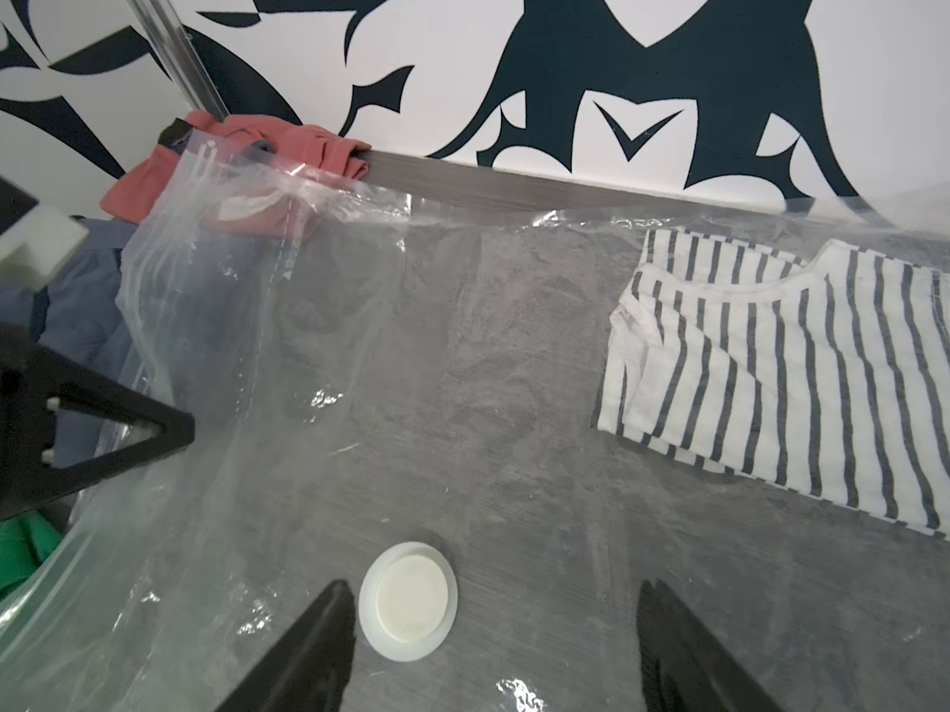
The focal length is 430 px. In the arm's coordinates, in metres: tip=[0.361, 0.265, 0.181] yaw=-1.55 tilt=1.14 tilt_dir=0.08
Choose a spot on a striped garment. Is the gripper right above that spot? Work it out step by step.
Striped garment: pixel (851, 377)
Spot straight below the gripper: (550, 669)
Gap right in the image ≈ 0.211 m
Gap up in the image ≈ 0.149 m
Image right, in the arm's axes = (cos(yaw), sin(yaw)) = (cos(-1.55), sin(-1.55)) = (0.021, -1.000)
Image up, in the arm's axes = (-sin(yaw), cos(yaw)) = (1.000, 0.021)
Move = gap right * image right + gap up * image up = 0.211 * (0.021, -1.000) + 0.149 * (1.000, 0.021) = (0.153, -0.208) m
Goal = tip + move = (0.361, 0.265) + (0.153, -0.208) = (0.514, 0.057) m
Distance to move = sqrt(0.153^2 + (-0.208)^2) = 0.258 m
Lined up (within 0.02 m)? 0.258 >= 0.02, so no
